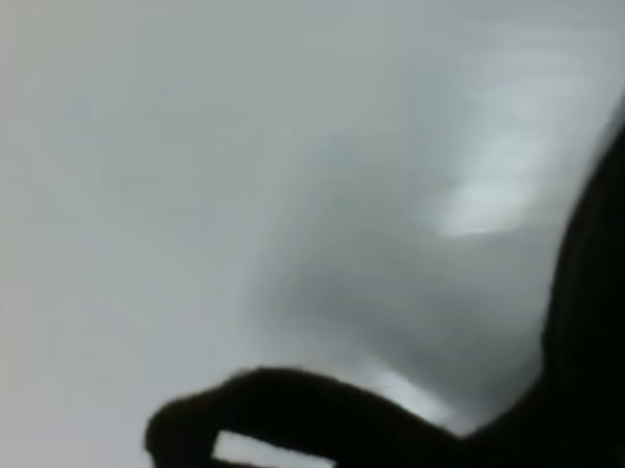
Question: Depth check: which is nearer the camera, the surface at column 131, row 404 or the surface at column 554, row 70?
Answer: The surface at column 554, row 70.

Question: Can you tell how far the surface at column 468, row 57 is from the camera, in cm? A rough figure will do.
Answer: 13 centimetres.

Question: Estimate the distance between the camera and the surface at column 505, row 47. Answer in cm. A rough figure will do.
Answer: 13 centimetres.

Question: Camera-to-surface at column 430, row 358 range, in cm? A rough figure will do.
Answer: 15 centimetres.

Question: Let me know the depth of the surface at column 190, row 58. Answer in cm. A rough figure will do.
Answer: 14 centimetres.

